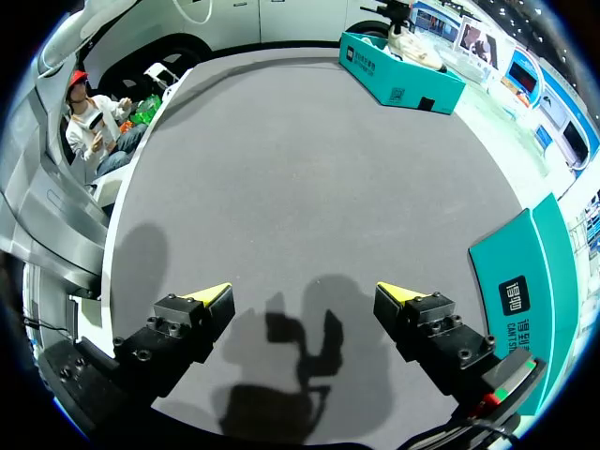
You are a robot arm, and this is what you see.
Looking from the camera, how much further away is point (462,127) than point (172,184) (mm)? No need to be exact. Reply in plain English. Point (462,127) sits 139 mm further back.
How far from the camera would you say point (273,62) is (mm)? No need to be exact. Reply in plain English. I'd say 586 mm.
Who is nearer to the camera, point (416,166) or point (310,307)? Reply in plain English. Point (310,307), I think.
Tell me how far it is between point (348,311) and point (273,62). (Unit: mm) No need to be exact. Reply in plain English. About 811 mm, straight-line.
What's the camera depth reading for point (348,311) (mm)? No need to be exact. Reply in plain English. I'd say 213 mm.
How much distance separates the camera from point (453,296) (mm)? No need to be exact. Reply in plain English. Its depth is about 213 mm.
